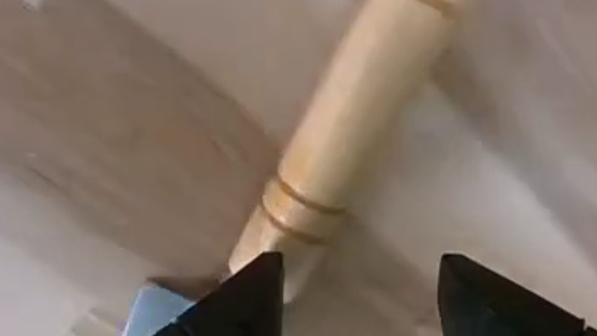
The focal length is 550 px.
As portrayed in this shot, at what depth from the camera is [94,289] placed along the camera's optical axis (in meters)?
0.131

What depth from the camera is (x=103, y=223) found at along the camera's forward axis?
0.126 m

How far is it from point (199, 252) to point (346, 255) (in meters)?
0.035

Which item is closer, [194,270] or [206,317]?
[206,317]

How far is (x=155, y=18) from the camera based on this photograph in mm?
111

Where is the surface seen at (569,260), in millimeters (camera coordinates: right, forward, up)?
(71, 140, -24)

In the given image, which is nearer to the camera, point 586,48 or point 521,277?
point 586,48

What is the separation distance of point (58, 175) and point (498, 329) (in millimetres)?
94

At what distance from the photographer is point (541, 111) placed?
12.5cm

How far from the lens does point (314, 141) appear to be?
11.4cm

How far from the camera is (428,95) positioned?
0.118m

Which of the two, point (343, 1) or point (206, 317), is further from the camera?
point (343, 1)

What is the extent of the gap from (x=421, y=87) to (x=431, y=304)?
0.059 metres

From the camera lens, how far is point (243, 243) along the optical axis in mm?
127

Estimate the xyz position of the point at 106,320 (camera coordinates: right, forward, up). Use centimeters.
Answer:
(-4.7, 13.5, -3.7)

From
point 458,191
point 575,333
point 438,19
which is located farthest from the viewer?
point 458,191

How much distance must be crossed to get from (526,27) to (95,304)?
0.117 m

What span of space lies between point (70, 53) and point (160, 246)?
4.6cm

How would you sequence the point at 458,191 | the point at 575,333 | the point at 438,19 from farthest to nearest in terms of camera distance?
the point at 458,191
the point at 438,19
the point at 575,333

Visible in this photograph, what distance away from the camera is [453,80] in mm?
118

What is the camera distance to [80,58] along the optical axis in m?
0.113

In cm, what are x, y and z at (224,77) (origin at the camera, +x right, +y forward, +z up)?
(-1.5, 11.6, 1.9)
